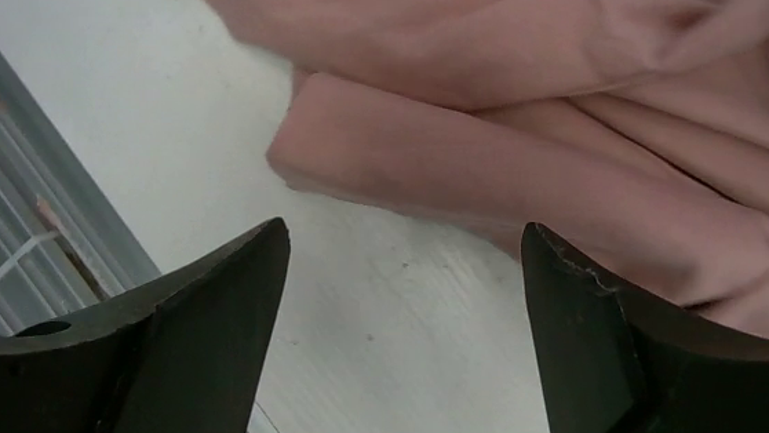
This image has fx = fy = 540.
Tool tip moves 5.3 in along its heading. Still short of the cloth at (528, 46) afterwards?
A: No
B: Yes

A: No

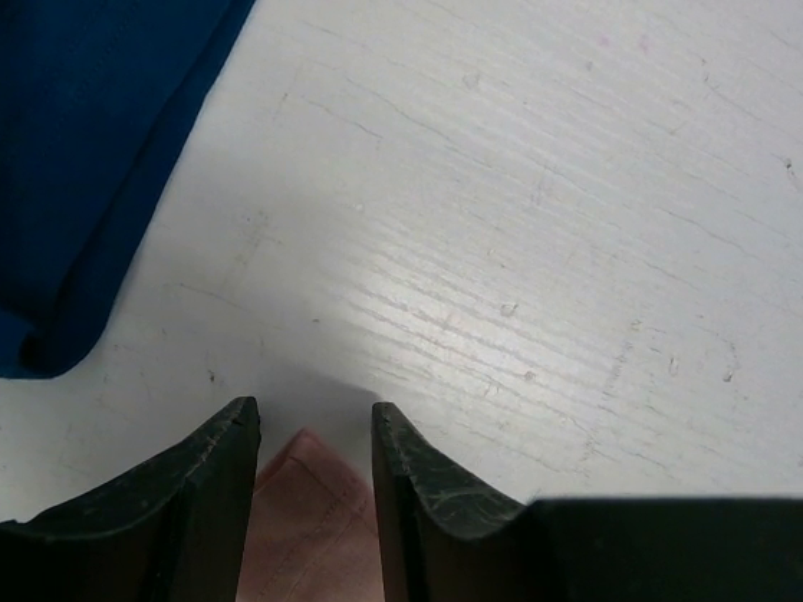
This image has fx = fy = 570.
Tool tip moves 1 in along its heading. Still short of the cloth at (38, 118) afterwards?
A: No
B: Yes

B: Yes

